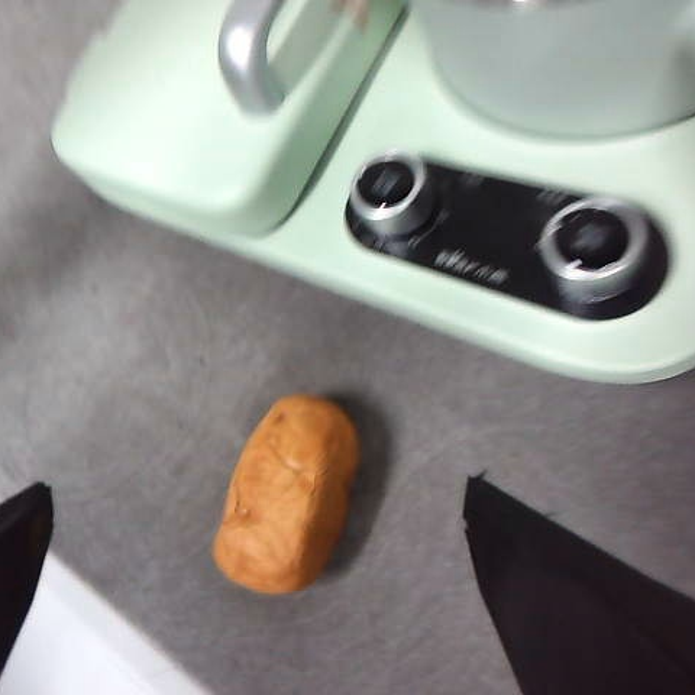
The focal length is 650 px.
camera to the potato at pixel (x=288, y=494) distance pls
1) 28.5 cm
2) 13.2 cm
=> 1) 28.5 cm
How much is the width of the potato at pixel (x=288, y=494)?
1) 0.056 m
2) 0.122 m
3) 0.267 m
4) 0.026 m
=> 1) 0.056 m
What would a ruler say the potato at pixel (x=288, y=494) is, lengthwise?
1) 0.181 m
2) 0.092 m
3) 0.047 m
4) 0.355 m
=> 2) 0.092 m
